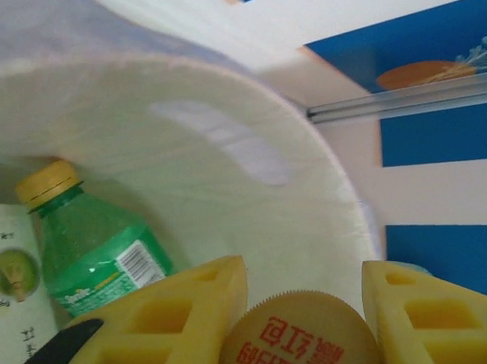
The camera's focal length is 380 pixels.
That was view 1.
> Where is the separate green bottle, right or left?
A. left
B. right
A
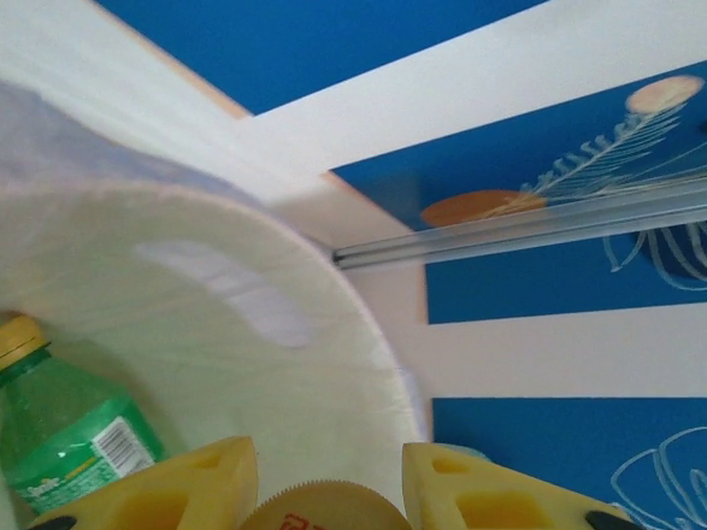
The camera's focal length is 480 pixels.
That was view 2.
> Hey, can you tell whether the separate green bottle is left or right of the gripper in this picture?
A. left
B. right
A
